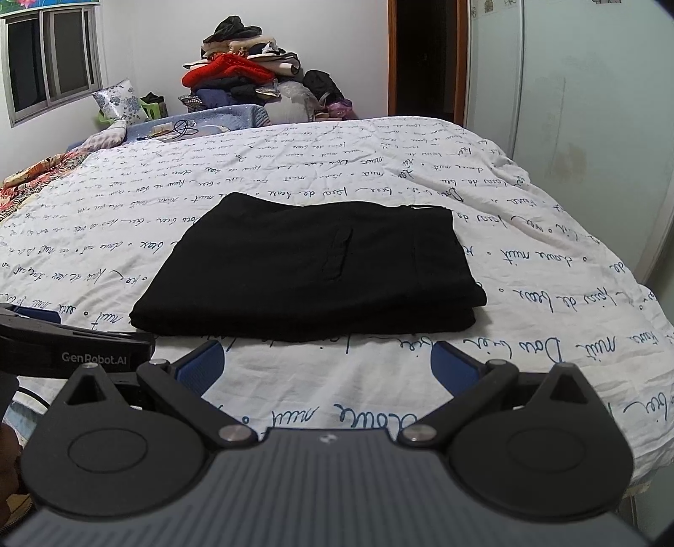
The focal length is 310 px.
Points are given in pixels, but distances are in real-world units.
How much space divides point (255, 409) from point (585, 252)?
0.367m

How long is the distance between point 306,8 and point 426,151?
2.579 meters

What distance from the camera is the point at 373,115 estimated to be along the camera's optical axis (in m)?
2.615

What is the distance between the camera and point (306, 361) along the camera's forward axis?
0.636 ft

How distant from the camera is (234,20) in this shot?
1852 mm

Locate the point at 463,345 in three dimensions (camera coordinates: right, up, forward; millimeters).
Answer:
(89, -50, 193)

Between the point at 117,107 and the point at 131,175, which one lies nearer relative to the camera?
the point at 131,175

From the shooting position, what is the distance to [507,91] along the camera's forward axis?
89.9 centimetres

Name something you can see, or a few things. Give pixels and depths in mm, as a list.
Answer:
- floral patterned pillow (116, 100): 1999 mm
- black fabric pants (312, 269): 252 mm

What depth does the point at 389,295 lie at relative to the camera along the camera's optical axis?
213 millimetres

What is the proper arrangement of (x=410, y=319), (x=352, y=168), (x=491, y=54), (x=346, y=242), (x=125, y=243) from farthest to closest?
1. (x=491, y=54)
2. (x=352, y=168)
3. (x=125, y=243)
4. (x=346, y=242)
5. (x=410, y=319)

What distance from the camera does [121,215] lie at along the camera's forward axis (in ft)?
1.344

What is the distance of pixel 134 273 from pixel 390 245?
263mm

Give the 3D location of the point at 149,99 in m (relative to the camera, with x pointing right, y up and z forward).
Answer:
(-1.865, 1.783, 2.474)

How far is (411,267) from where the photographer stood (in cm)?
24.1

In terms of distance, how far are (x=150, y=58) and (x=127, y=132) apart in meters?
1.759

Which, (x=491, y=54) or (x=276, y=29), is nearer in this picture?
(x=491, y=54)

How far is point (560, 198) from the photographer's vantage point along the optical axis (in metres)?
0.656
